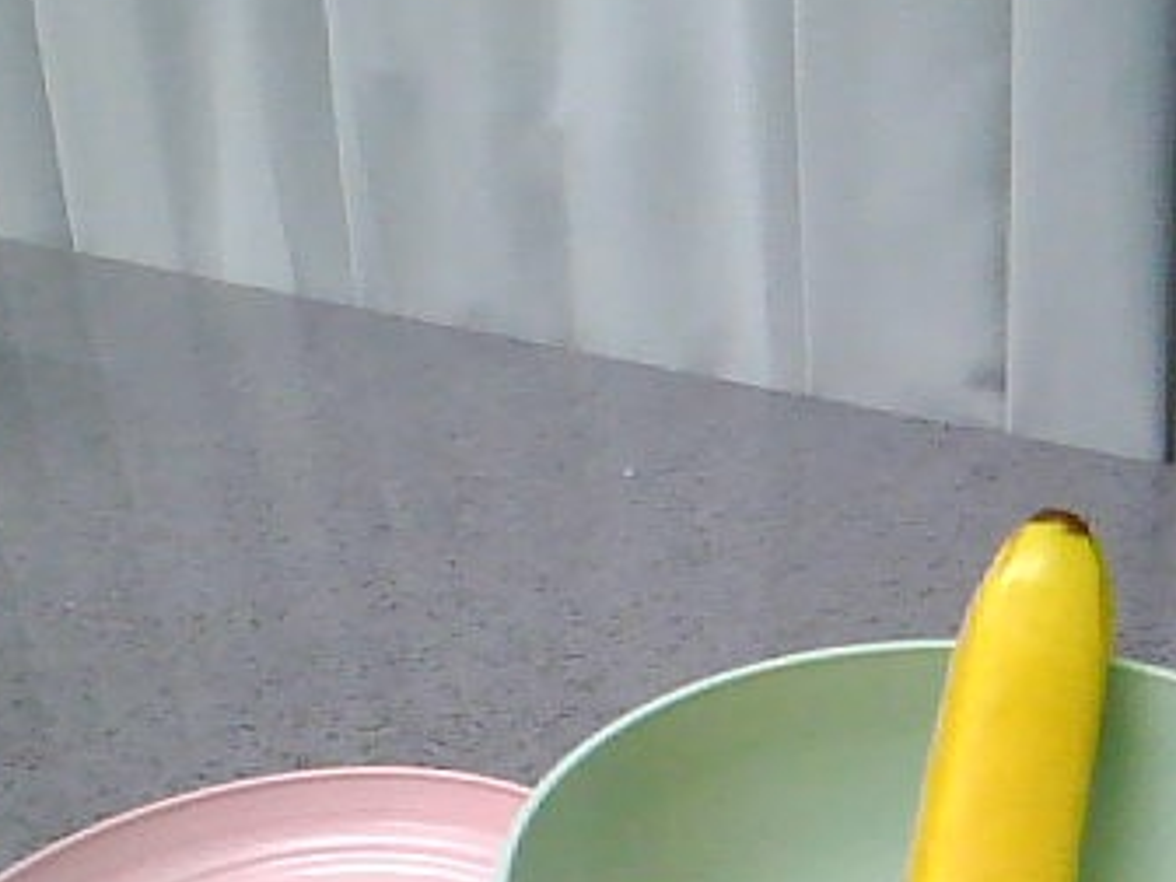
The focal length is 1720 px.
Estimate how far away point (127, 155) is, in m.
1.109
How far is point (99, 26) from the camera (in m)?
1.072
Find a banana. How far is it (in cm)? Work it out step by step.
Pixel: (1027, 680)
Edge pixels: (922, 789), (1085, 811)
Size in the image = sqrt((1085 - 922)^2 + (811 - 789)^2) = 164 px
Actual size ≈ 3.8 cm
Distance = focal length * actual size / size in the image = 1720 * 3.8 / 164 = 39.9 cm
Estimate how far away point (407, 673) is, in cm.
63.6
